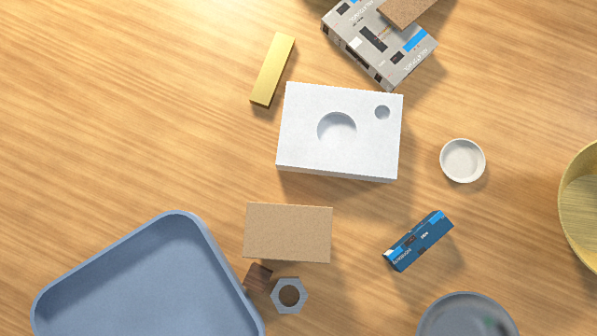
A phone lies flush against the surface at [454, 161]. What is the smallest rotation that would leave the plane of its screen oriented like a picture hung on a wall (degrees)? About 90°
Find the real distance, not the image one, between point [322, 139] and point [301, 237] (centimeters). About 16.1 cm
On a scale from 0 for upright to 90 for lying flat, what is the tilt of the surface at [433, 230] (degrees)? About 90°
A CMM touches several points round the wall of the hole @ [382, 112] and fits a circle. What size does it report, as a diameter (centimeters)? About 1.9 cm
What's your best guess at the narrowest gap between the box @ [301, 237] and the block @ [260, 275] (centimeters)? About 1.5 cm
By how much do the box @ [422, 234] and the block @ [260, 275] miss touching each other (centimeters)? About 13.4 cm
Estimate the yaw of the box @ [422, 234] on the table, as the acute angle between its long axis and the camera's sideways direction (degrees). About 39°
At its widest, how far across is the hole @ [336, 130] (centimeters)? About 4.9 cm
